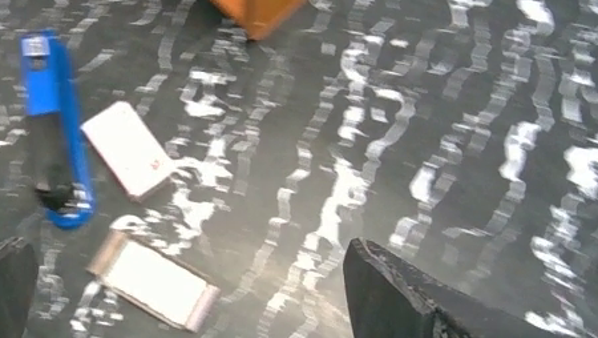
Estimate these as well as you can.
**Which one is more distant from the lens: the spot at pixel x=59, y=296 or the spot at pixel x=16, y=274? Answer in a sentence.**
Of the spot at pixel x=59, y=296 and the spot at pixel x=16, y=274, the one with the larger depth is the spot at pixel x=59, y=296.

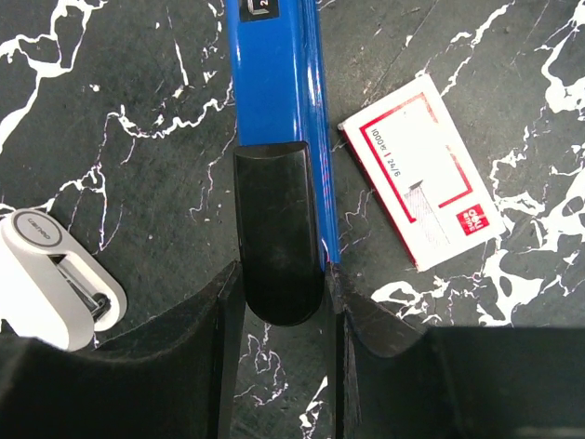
**Which one is more distant from the lens: the spot at pixel x=389, y=399 or the spot at pixel x=87, y=143? Answer in a sentence.**
Of the spot at pixel x=389, y=399 and the spot at pixel x=87, y=143, the one with the larger depth is the spot at pixel x=87, y=143.

